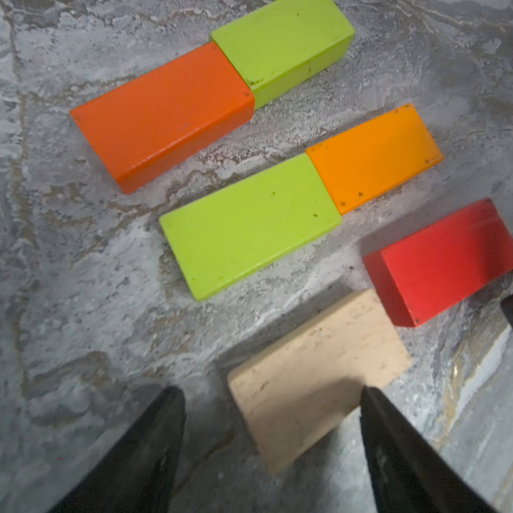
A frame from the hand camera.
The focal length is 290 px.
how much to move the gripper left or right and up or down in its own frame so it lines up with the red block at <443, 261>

Right by 0.063 m, up by 0.034 m

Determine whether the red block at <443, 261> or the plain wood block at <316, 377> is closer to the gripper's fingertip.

The plain wood block

